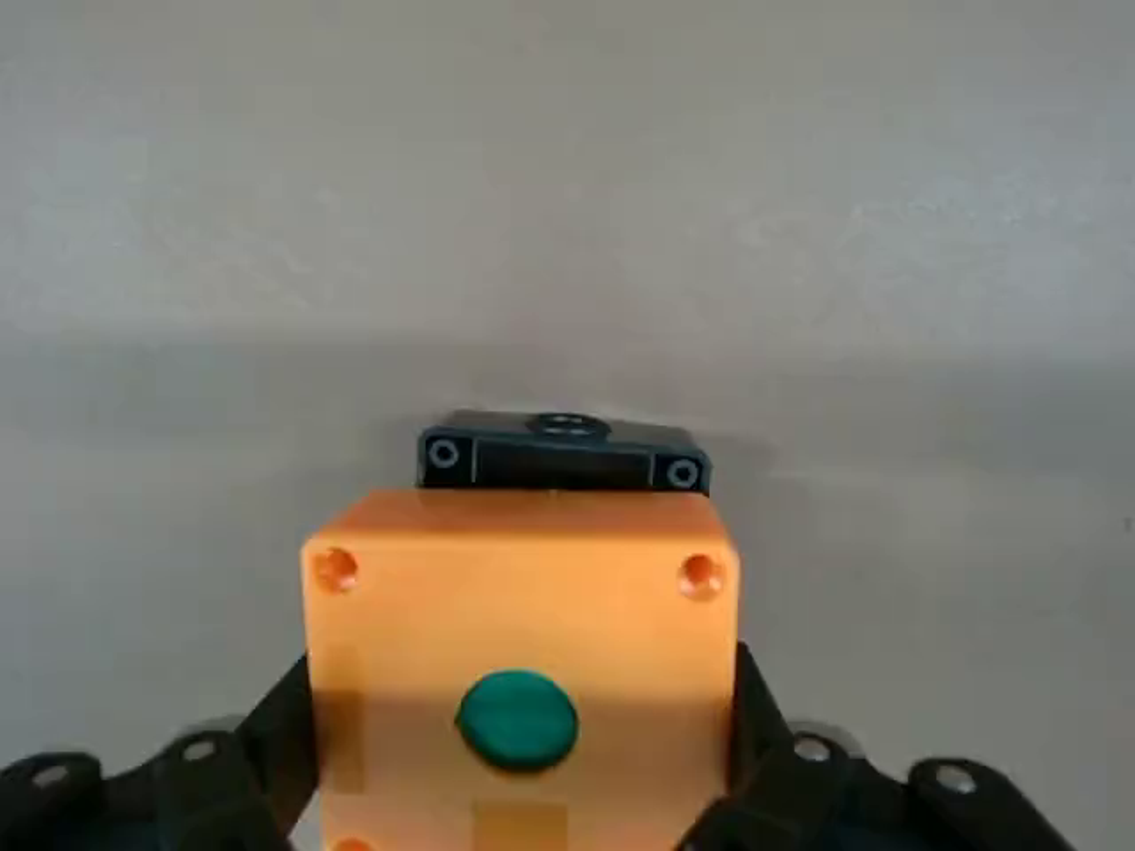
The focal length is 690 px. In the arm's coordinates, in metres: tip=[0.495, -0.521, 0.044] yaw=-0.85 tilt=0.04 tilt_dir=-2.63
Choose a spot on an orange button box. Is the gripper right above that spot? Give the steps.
Orange button box: pixel (518, 672)
Where the gripper would land: (534, 658)
Error right in the image ≈ 0.000 m
Error up in the image ≈ 0.013 m, after correcting for the viewing angle (in raw pixels, the point is below the landing spot)
Image right, in the arm's axes = (cos(yaw), sin(yaw)) = (cos(-0.85), sin(-0.85)) = (0.660, -0.751)
Image up, in the arm's axes = (-sin(yaw), cos(yaw)) = (0.751, 0.660)
Move = error right × image right + error up × image up = 0.000 × (0.660, -0.751) + 0.013 × (0.751, 0.660) = (0.010, 0.009) m
Goal = tip + move = (0.495, -0.521) + (0.010, 0.009) = (0.505, -0.512) m
Distance to move = √(0.010² + 0.009²) = 0.013 m
Lined up (within 0.02 m)? 0.013 < 0.02, so yes
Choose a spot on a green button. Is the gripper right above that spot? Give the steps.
Green button: pixel (518, 717)
Where the gripper would land: (534, 658)
Error right in the image ≈ 0.000 m
Error up in the image ≈ 0.006 m, after correcting for the viewing angle (in raw pixels, the point is below the landing spot)
Image right, in the arm's axes = (cos(yaw), sin(yaw)) = (cos(-0.85), sin(-0.85)) = (0.660, -0.751)
Image up, in the arm's axes = (-sin(yaw), cos(yaw)) = (0.751, 0.660)
Move = error right × image right + error up × image up = 0.000 × (0.660, -0.751) + 0.006 × (0.751, 0.660) = (0.005, 0.004) m
Goal = tip + move = (0.495, -0.521) + (0.005, 0.004) = (0.500, -0.517) m
Distance to move = √(0.005² + 0.004²) = 0.006 m
Lined up (within 0.02 m)? 0.006 < 0.02, so yes
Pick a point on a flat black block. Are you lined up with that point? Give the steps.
Flat black block: pixel (563, 454)
Where the gripper would land: (534, 658)
Error right in the image ≈ 0.006 m
Error up in the image ≈ 0.045 m
Image right, in the arm's axes = (cos(yaw), sin(yaw)) = (cos(-0.85), sin(-0.85)) = (0.660, -0.751)
Image up, in the arm's axes = (-sin(yaw), cos(yaw)) = (0.751, 0.660)
Move = error right × image right + error up × image up = 0.006 × (0.660, -0.751) + 0.045 × (0.751, 0.660) = (0.038, 0.025) m
Goal = tip + move = (0.495, -0.521) + (0.038, 0.025) = (0.533, -0.496) m
Distance to move = √(0.038² + 0.025²) = 0.045 m
Lined up (within 0.02 m)? 0.045 ≥ 0.02, so no
